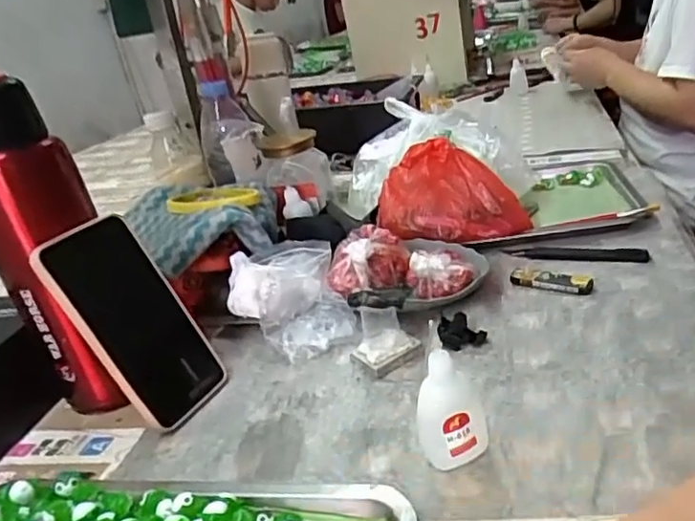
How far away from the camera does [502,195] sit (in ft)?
2.093

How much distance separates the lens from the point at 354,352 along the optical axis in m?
0.520

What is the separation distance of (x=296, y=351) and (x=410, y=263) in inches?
5.26

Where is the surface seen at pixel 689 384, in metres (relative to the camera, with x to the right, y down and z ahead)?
(0.241, 0.088, 0.393)

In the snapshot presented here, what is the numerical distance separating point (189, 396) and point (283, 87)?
55.4cm

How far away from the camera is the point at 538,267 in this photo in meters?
0.584

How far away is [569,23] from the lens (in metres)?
1.991

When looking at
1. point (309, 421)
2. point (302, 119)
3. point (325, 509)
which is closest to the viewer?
point (325, 509)

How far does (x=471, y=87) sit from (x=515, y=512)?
1.223 metres

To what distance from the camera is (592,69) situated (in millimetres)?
1059

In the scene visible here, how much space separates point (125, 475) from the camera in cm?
45.9

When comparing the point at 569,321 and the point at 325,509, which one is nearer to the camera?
the point at 325,509

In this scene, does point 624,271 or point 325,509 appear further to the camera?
point 624,271

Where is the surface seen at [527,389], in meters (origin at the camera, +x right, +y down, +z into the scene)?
(0.135, 0.097, 0.437)

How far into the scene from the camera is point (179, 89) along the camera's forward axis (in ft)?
2.843

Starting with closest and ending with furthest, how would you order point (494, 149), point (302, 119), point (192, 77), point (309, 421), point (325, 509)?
point (325, 509) < point (309, 421) < point (494, 149) < point (192, 77) < point (302, 119)

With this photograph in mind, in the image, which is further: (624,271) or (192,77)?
(192,77)

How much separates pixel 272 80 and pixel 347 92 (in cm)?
30.0

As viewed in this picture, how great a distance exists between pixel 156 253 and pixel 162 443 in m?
0.186

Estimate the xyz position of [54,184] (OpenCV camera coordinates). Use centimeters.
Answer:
(-21.4, -5.6, 50.0)

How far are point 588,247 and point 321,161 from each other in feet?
1.113

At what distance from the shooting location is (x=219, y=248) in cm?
63.0

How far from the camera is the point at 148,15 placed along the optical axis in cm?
84.6
